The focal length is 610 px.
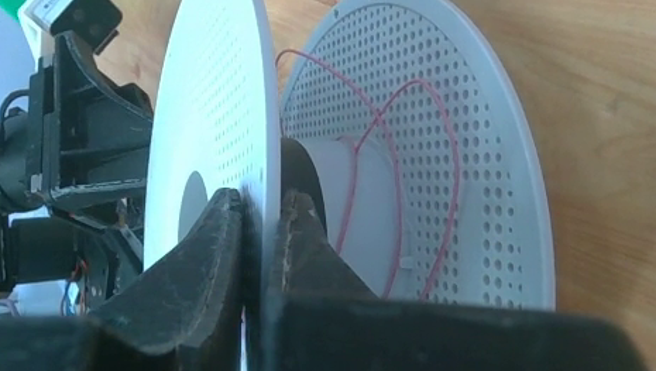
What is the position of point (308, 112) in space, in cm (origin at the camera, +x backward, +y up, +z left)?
(-27.3, 3.3, 0.9)

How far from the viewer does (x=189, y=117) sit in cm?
22.1

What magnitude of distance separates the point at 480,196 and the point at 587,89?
4.8 centimetres

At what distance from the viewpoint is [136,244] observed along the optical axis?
1.672 feet

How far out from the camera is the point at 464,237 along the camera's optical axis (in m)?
0.177

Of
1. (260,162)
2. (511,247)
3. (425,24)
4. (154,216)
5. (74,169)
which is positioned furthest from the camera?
(74,169)

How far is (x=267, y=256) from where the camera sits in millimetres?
107

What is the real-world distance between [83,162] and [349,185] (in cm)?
16.9

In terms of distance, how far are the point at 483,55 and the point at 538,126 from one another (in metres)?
0.041

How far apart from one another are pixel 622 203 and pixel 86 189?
0.235 m

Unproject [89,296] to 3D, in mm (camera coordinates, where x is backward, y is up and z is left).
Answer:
(-565, -104, 225)

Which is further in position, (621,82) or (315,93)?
(315,93)

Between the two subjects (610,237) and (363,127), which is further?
(363,127)

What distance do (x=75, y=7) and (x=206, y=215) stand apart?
11.69 inches

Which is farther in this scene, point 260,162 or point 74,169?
point 74,169

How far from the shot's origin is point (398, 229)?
0.201 m

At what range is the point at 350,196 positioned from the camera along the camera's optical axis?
202 mm

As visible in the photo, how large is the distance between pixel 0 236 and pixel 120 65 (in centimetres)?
18.6

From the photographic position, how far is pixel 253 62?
14.0cm

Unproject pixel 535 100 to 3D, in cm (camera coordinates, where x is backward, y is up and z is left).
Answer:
(-19.5, 2.7, -6.5)

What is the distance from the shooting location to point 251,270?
107 millimetres

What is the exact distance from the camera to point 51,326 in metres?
0.034

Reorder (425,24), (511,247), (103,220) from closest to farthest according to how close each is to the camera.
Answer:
1. (511,247)
2. (425,24)
3. (103,220)
